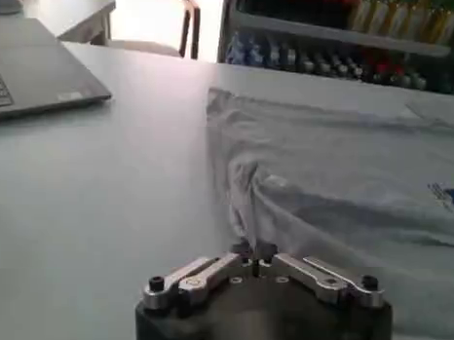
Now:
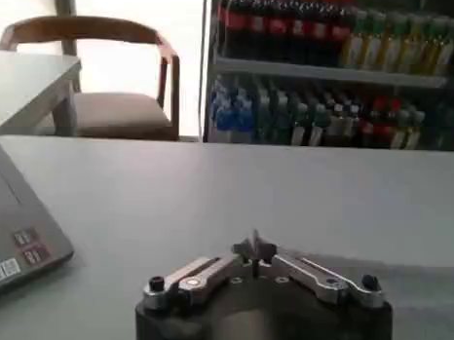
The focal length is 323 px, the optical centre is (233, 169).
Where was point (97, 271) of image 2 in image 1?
[125, 109]
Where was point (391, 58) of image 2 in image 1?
[397, 24]
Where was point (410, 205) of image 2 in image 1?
[346, 110]
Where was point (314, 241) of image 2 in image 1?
[266, 116]
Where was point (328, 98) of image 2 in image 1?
[336, 60]
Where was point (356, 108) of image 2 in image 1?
[360, 71]
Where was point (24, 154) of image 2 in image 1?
[77, 52]
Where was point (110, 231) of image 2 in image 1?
[133, 94]
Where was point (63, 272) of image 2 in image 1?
[105, 107]
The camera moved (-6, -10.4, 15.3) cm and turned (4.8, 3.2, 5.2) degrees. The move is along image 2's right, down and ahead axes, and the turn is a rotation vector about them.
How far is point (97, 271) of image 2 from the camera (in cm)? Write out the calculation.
Same point in image 1: (125, 109)
Lens distortion: small
Corrected for the turn = (125, 109) rotated by (-4.8, -3.2, -5.2) degrees = (102, 147)
Shift in y = 147 - 271 = -124 px
Pixels from centre = 147 - 169 = -22 px
Depth = (focal length · move down - pixels from centre · move ahead) / shift = (323 · (-10.4) - (-22) · 15.3) / (-124) = (-3359.2 - (-336.6)) / (-124) = -3022.6 / (-124) = 24.4 cm
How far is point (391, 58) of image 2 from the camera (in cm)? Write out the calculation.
Same point in image 1: (397, 24)
Lens distortion: small
Corrected for the turn = (397, 24) rotated by (-4.8, -3.2, -5.2) degrees = (358, 46)
Shift in x = 358 - 391 = -33 px
Pixels from centre = 358 - 233 = 125 px
Depth = (focal length · move right - pixels from centre · move ahead) / shift = (323 · (-6) - 125 · 15.3) / (-33) = (-1938 - 1912.5) / (-33) = -3850.5 / (-33) = 116.7 cm
